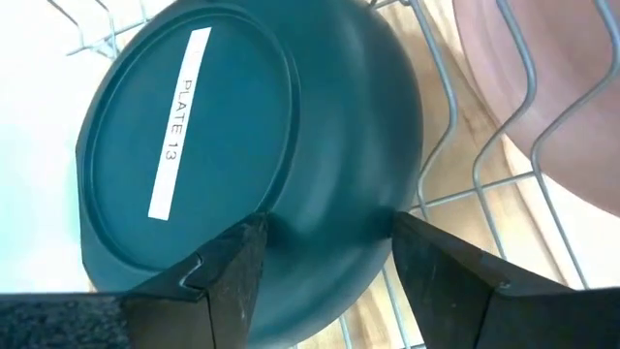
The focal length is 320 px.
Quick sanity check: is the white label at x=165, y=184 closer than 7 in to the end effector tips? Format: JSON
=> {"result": true}
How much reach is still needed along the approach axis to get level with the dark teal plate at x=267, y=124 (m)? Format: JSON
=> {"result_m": 0.017}
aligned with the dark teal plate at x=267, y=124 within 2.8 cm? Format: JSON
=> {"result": false}
